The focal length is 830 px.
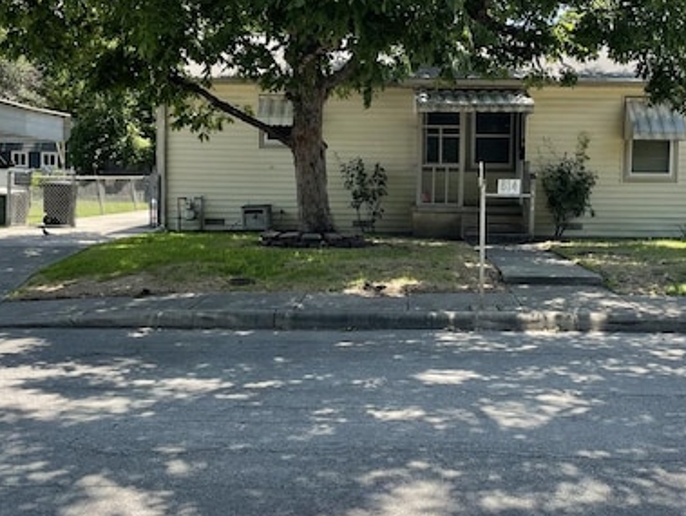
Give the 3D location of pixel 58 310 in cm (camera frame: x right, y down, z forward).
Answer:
(-321, 59, 980)

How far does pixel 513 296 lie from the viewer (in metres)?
10.1

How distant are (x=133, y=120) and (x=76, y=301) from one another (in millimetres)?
35158

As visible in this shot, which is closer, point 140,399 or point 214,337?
point 140,399

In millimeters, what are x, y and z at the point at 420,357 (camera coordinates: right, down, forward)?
(698, 883, 7383)

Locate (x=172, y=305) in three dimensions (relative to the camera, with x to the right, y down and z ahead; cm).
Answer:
(-193, 53, 975)

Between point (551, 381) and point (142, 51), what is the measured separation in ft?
19.4

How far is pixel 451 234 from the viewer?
1632 cm

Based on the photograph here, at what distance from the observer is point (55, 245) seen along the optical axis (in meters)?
15.2

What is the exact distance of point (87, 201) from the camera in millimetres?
29842

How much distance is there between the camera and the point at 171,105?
51.7 ft

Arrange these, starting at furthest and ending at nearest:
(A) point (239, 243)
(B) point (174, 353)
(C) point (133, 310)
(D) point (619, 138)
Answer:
(D) point (619, 138) > (A) point (239, 243) > (C) point (133, 310) > (B) point (174, 353)

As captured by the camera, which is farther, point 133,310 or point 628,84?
point 628,84

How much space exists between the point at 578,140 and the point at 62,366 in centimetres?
1256

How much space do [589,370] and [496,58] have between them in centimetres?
779

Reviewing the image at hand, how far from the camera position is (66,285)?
36.2 feet

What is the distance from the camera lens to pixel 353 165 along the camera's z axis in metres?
17.3

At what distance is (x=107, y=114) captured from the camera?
40.8 metres

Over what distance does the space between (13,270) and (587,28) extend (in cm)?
930

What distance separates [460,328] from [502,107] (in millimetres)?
7573

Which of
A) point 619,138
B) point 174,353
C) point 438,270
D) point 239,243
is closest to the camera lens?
point 174,353

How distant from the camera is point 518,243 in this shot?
1565cm

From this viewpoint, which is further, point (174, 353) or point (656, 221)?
point (656, 221)
